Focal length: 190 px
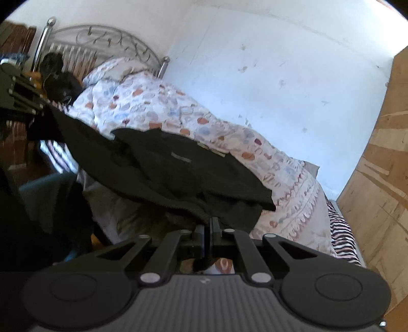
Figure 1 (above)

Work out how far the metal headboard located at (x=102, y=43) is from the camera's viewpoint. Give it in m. 1.15
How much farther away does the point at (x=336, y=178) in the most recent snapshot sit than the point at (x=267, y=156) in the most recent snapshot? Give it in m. 0.58
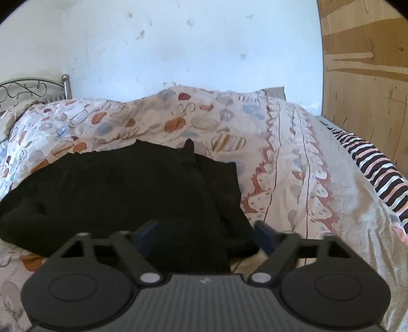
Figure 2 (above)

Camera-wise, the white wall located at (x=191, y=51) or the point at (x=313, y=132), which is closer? point at (x=313, y=132)
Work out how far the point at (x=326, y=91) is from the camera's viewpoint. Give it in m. 1.07
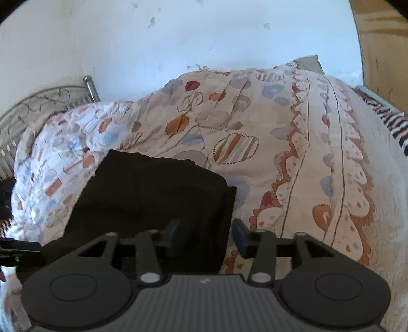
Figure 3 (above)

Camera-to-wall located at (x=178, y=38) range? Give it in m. 1.09
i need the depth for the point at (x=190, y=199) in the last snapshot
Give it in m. 0.21
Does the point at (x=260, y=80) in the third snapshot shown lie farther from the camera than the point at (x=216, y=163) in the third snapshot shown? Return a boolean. true
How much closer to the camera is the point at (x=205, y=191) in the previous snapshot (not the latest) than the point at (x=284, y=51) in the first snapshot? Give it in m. 1.18
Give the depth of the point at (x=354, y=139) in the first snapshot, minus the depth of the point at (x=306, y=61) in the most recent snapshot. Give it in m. 0.60
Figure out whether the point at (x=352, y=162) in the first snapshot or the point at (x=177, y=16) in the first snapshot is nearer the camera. point at (x=352, y=162) in the first snapshot
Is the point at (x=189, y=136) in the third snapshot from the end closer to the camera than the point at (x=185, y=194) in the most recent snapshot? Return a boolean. false
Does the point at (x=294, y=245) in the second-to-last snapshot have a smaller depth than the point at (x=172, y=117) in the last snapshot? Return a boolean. true
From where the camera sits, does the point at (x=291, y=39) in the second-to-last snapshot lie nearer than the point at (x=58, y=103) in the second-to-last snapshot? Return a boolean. false
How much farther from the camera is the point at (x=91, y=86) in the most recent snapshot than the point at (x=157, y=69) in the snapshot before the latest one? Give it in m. 0.24
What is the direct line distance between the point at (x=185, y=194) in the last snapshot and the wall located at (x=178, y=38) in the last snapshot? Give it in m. 1.35
